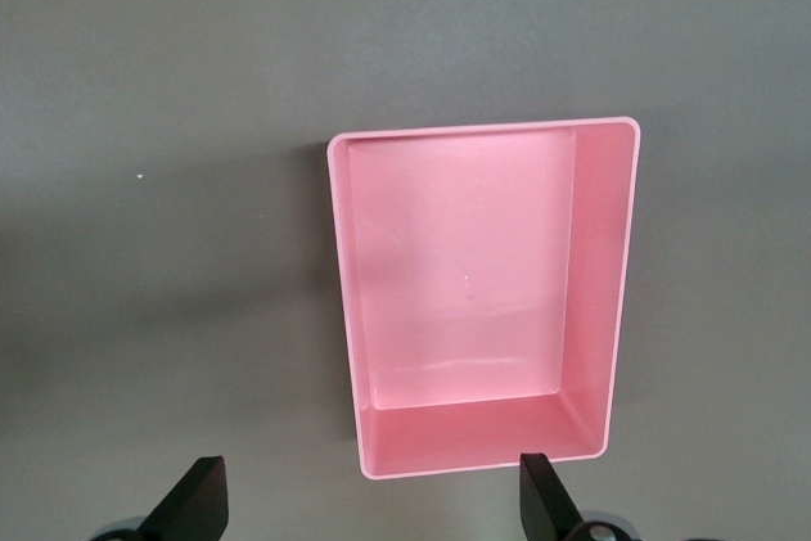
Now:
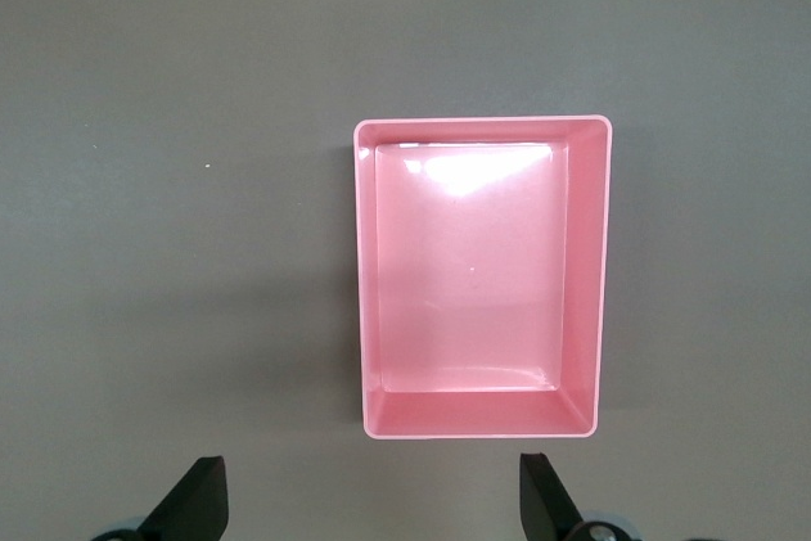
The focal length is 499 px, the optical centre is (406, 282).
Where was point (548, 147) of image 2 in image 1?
[551, 137]
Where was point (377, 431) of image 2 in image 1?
[375, 468]
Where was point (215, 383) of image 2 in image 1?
[187, 416]
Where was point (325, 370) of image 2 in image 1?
[310, 393]
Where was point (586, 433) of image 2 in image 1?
[596, 454]
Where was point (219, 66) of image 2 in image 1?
[140, 50]
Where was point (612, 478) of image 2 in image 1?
[610, 469]
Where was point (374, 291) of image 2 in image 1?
[359, 312]
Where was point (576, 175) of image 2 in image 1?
[585, 171]
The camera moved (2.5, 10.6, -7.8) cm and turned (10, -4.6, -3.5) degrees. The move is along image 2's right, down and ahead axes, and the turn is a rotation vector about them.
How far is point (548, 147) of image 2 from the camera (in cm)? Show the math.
Same point in image 1: (551, 137)
Lens distortion: small
With the camera's turn undone = (551, 137) rotated by (-10, 4.6, 3.5) degrees = (596, 235)
Parallax in y = 235 - 147 = 88 px
Pixels from centre = 235 - 282 = -47 px
Depth = (focal length * move down - pixels from centre * move ahead) / parallax = (499 * 10.6 - (-47) * (-7.8)) / 88 = (5289.4 - 366.6) / 88 = 4922.8 / 88 = 55.9 cm
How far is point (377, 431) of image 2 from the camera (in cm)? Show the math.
Same point in image 1: (375, 468)
Lens distortion: small
With the camera's turn undone = (375, 468) rotated by (-10, 4.6, 3.5) degrees = (399, 573)
Parallax in y = 573 - 431 = 142 px
Pixels from centre = 573 - 282 = 291 px
Depth = (focal length * move down - pixels from centre * move ahead) / parallax = (499 * 10.6 - 291 * (-7.8)) / 142 = (5289.4 - (-2269.8)) / 142 = 7559.2 / 142 = 53.2 cm
